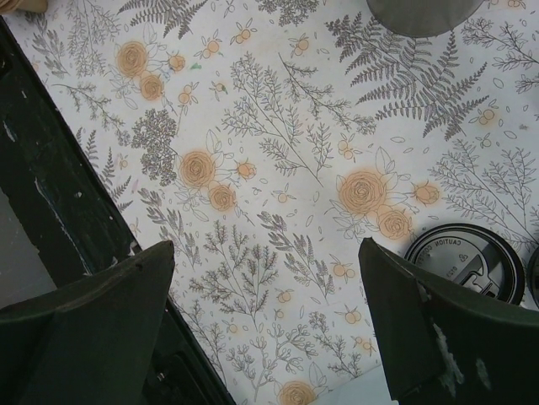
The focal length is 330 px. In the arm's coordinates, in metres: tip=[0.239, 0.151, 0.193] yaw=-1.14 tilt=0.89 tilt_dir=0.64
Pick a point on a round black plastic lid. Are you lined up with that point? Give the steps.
Round black plastic lid: at (465, 253)
Spot straight below the gripper: (314, 223)
Gap right in the picture: about 0.132 m
Gap up in the picture: about -0.024 m
Picture right, in the arm's axes = (cos(yaw), sin(yaw)) = (cos(-1.14), sin(-1.14)) = (0.418, -0.909)
Picture up, in the arm's axes = (-sin(yaw), cos(yaw)) = (0.909, 0.418)
Move = gap right * picture right + gap up * picture up = 0.132 * (0.418, -0.909) + (-0.024) * (0.909, 0.418) = (0.033, -0.130) m
Target = tip + move = (0.239, 0.151) + (0.033, -0.130) = (0.272, 0.021) m
Length of the move = sqrt(0.033^2 + (-0.130)^2) = 0.134 m
Lined up (within 0.02 m)? 0.134 >= 0.02, so no
